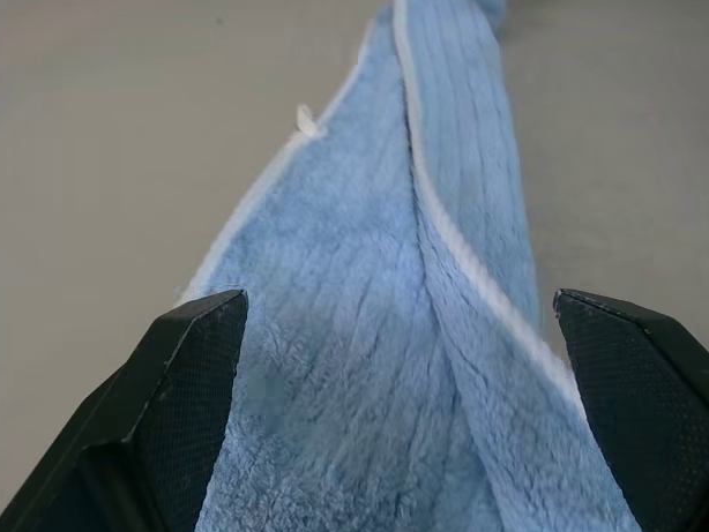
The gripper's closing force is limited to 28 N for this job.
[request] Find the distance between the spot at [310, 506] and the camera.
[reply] Roughly 102 mm.
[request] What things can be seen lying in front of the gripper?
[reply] A blue towel with white edging
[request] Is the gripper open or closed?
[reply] The gripper is open, with its two fingers wide apart.
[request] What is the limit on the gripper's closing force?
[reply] The closing force is limited to 28 N.
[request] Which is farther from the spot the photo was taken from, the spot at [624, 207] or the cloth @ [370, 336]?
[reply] The spot at [624, 207].
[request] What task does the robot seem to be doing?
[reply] Probably handling or folding fabric
